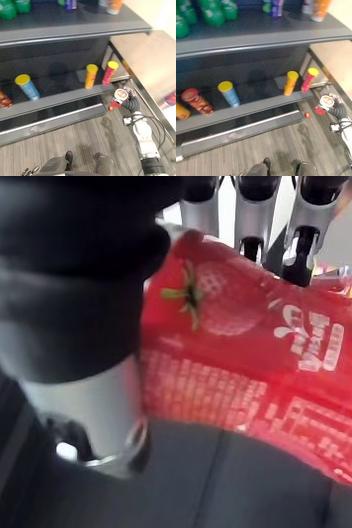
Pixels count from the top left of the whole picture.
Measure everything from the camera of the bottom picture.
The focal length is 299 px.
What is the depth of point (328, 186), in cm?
10.7
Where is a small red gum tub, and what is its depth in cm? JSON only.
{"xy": [287, 371], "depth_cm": 9.1}
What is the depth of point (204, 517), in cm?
50.5
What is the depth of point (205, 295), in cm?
9.3
